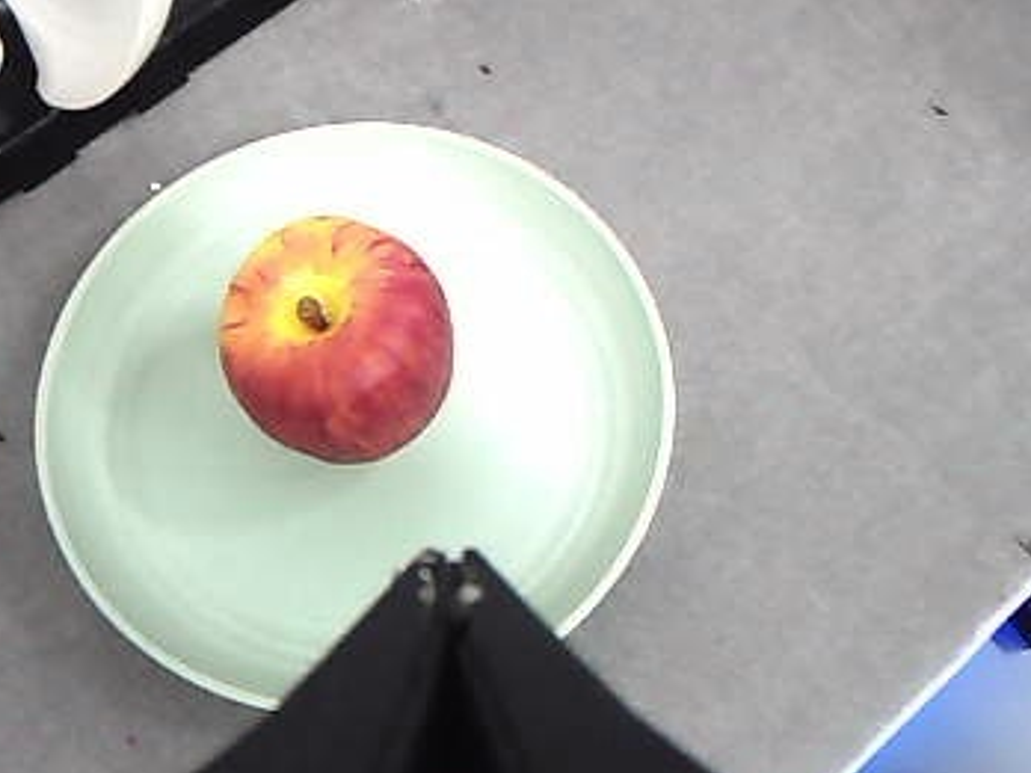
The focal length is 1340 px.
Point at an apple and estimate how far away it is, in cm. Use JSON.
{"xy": [339, 324], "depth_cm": 38.7}
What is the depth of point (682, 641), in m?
0.411
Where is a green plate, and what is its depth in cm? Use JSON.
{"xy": [232, 552], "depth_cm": 42.2}
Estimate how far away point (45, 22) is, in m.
0.475
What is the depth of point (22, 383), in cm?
45.6
